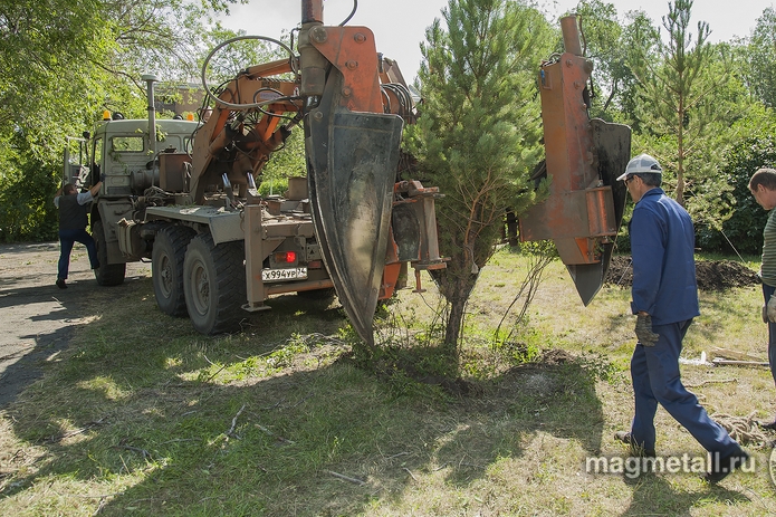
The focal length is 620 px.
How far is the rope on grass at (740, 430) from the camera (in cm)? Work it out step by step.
Edge pixels: (711, 415), (768, 439)
Physical span ≈ 39.6 cm
Apparent span = √((768 − 711)² + (439 − 415)²) = 62 px
Depth = focal length × physical span ÷ apparent span = 620 × 39.6 ÷ 62 = 396.0 cm
